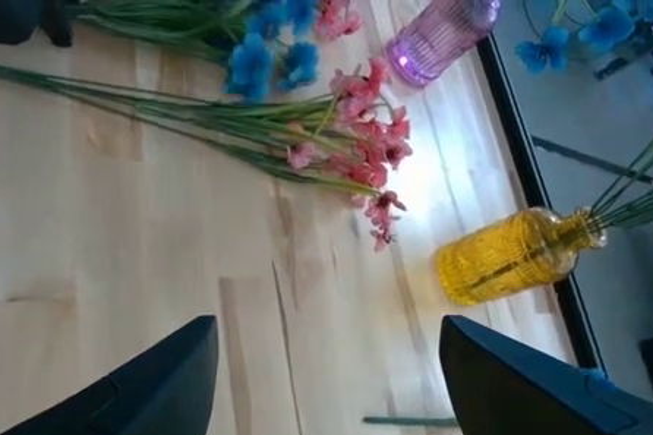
What's the overall length of the yellow vase located at (x=519, y=255)?
A: 128mm
B: 79mm
A
Is the yellow vase located at (x=519, y=255)'s width under 100mm?
A: No
B: Yes
B
Which of the pink vase located at (x=453, y=22) or the yellow vase located at (x=519, y=255) is the shorter distance from the camera?
A: the yellow vase
B: the pink vase
A
